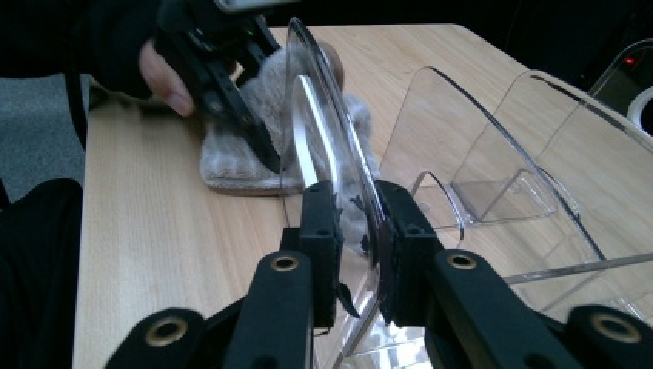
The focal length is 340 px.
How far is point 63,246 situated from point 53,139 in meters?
1.065

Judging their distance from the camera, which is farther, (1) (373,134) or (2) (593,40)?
(2) (593,40)

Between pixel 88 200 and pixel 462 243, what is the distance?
0.920ft

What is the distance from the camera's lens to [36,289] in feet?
0.851

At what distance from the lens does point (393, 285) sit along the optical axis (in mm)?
81

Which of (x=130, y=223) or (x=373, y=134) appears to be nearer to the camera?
(x=130, y=223)

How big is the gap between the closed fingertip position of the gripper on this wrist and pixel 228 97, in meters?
0.145

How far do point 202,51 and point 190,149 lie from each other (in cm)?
10.8

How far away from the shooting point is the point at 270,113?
23.6 cm

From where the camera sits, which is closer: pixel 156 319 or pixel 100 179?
pixel 156 319

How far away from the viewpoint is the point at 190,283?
211 millimetres

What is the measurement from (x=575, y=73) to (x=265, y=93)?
1.686 meters

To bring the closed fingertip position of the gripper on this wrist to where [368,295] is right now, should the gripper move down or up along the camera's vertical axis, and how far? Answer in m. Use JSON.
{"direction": "down", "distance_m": 0.023}

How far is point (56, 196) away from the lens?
1.033 ft

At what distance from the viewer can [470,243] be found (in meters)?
0.257

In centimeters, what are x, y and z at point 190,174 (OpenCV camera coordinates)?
(-11.2, -0.8, 27.5)

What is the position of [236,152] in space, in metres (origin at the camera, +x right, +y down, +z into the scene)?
(-0.066, -0.023, 0.246)

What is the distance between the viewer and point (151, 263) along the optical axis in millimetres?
216

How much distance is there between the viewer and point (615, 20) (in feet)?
4.210

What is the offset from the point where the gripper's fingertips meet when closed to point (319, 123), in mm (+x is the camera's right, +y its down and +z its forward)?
(-11, -31, 21)

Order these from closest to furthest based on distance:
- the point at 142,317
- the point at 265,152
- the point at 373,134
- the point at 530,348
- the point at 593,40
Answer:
1. the point at 530,348
2. the point at 142,317
3. the point at 265,152
4. the point at 373,134
5. the point at 593,40

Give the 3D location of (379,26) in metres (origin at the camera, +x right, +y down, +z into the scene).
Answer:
(0.090, -0.265, 0.561)

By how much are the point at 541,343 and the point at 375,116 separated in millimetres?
342

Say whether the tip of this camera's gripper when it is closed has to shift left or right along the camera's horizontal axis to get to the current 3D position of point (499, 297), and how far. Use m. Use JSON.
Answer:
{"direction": "right", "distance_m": 0.022}

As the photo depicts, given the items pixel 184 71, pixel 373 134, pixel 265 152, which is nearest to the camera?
pixel 184 71

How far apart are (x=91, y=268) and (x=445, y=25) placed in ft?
2.138

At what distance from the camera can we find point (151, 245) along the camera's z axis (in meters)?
0.225
